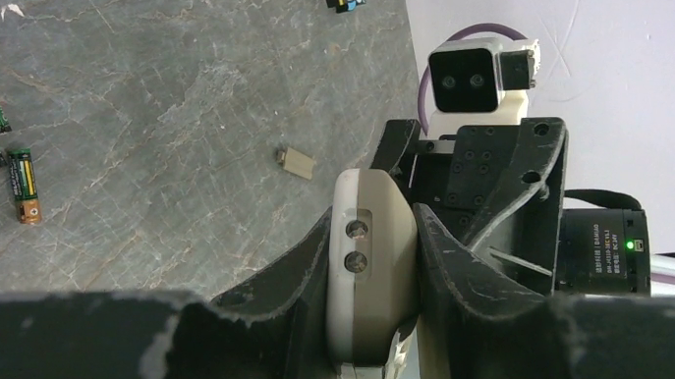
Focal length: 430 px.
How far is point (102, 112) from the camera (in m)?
0.285
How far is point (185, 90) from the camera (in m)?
0.342
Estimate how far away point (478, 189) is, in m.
0.230
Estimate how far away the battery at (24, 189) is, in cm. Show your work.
Real span ≈ 4.2 cm
Opposite edges: (18, 150), (30, 223)
Span in the image = √((30 − 18)² + (223 − 150)²) = 74 px
Depth = focal length × real span / span in the image = 430 × 4.2 / 74 = 24.4 cm
